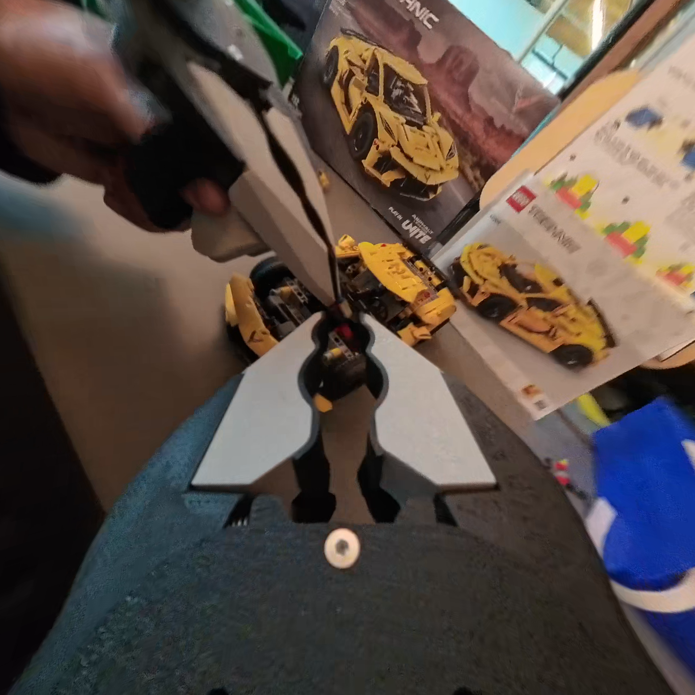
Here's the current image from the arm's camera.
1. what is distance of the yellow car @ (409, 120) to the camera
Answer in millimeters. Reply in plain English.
Somewhere near 465 millimetres.
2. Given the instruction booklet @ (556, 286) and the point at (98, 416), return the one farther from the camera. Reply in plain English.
My answer is the instruction booklet @ (556, 286).
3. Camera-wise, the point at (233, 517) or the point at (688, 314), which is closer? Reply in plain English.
The point at (233, 517) sits closer.
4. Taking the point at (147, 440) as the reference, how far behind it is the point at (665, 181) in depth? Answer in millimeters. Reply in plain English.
The point at (665, 181) is farther by 204 millimetres.
